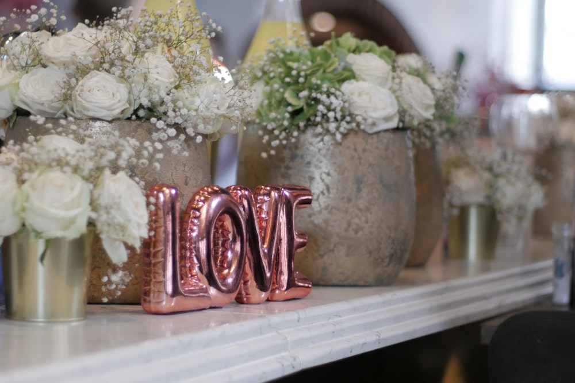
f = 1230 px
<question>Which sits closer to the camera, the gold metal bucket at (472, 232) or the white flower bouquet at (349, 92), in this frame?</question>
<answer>the white flower bouquet</answer>
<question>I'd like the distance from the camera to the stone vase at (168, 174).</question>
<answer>46.2 in</answer>
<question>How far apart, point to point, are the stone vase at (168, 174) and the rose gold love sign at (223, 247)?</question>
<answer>3.5 in</answer>
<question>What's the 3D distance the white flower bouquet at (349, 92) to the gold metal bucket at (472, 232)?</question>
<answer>22.8 in</answer>
